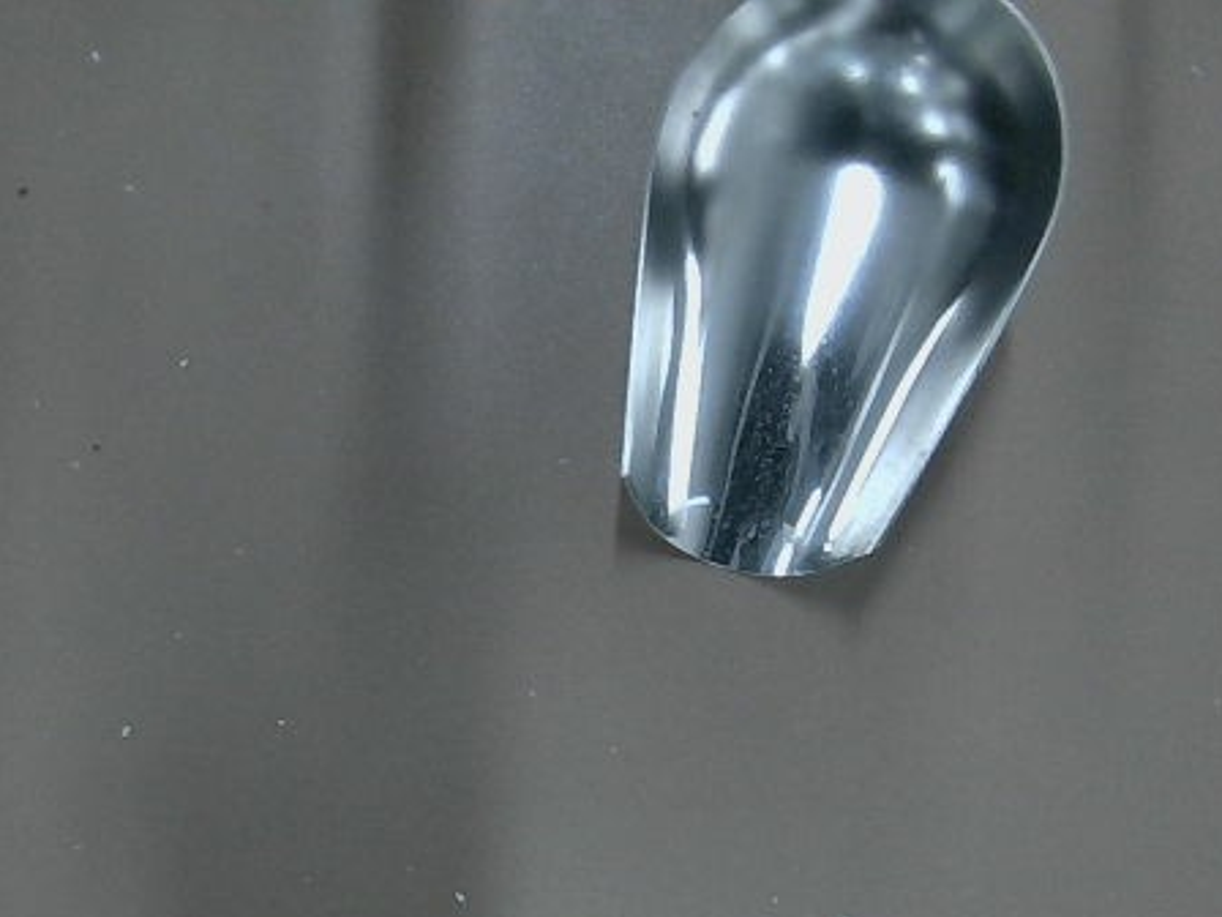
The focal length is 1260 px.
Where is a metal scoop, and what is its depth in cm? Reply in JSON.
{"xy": [857, 159], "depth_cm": 31.5}
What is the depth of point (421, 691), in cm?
34.6
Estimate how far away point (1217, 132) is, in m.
0.337
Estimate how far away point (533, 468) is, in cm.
34.6
